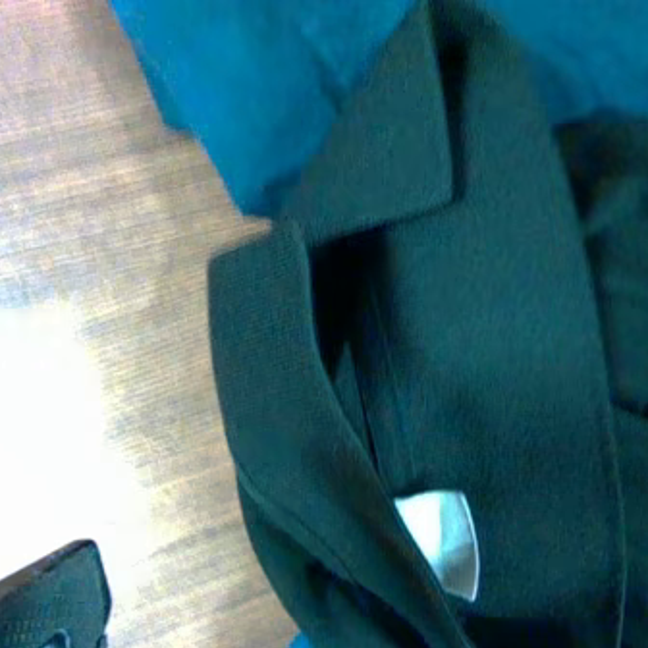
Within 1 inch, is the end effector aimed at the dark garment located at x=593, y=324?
No.
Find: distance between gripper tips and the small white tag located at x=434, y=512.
About 3 inches.
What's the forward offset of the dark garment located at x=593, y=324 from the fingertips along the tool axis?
About 3 inches.
